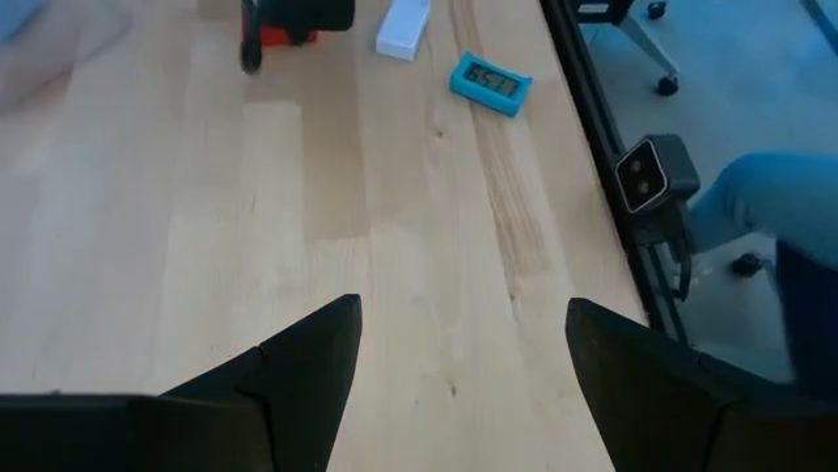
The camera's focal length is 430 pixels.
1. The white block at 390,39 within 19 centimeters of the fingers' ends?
No
